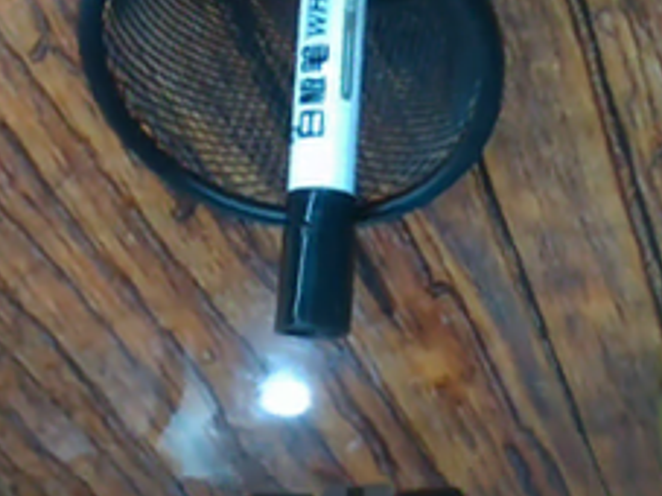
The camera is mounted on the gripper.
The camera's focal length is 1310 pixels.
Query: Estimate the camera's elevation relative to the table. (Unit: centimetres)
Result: 31.3
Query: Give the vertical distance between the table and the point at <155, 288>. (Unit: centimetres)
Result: 0.0
